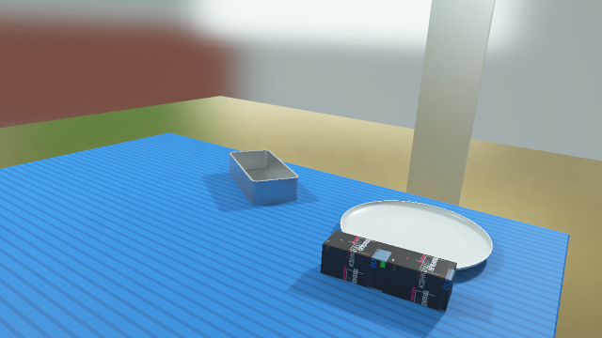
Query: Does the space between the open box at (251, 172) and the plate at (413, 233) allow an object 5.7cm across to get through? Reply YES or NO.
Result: YES.
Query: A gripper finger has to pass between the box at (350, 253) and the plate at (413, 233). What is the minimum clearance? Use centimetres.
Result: 0.5
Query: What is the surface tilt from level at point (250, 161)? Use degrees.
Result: 90
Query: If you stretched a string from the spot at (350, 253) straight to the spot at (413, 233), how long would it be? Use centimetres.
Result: 17.6
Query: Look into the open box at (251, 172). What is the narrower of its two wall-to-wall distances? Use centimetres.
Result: 7.8
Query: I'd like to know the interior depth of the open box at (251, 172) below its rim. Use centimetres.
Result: 3.9
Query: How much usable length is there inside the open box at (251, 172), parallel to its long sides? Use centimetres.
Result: 17.0
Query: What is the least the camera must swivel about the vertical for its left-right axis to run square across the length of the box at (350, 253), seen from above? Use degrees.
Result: 63
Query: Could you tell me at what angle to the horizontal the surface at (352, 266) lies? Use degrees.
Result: 90
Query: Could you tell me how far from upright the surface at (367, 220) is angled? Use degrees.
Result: 83
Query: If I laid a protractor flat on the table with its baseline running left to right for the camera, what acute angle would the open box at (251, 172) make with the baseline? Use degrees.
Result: 68
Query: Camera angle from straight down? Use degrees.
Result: 71
